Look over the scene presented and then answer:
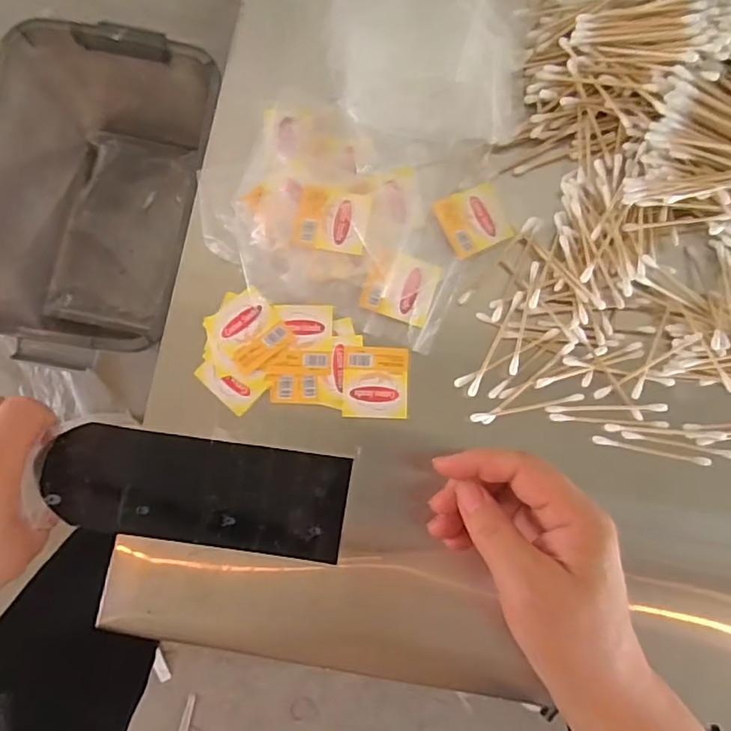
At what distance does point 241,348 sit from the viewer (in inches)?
14.01

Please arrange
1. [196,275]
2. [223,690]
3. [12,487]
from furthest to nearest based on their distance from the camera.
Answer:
[223,690]
[196,275]
[12,487]

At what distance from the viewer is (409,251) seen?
353mm

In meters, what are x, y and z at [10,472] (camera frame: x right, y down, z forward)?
(-0.190, 0.057, 0.313)

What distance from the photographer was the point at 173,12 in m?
0.902

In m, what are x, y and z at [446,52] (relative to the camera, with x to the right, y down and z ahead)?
(0.051, -0.198, 0.371)

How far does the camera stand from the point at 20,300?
0.772 metres

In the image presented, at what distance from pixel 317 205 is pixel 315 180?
0.026m

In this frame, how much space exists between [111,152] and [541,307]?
67.2cm

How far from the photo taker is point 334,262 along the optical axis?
13.94 inches

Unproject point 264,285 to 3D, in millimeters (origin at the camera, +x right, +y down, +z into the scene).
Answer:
(-62, -48, 356)

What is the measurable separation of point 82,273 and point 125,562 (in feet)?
1.943

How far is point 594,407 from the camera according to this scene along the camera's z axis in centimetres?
35.9

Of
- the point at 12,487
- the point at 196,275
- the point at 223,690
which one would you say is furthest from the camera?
the point at 223,690

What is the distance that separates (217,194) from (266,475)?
7.02 inches

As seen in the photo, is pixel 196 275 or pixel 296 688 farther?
pixel 296 688

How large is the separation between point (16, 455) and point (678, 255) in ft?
1.354

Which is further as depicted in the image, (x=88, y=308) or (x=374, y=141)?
(x=88, y=308)

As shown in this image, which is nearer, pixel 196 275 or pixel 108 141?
pixel 196 275

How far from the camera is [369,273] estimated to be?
0.349 m

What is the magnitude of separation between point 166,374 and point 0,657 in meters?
0.254

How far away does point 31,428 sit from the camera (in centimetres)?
32.9

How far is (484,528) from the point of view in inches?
11.21
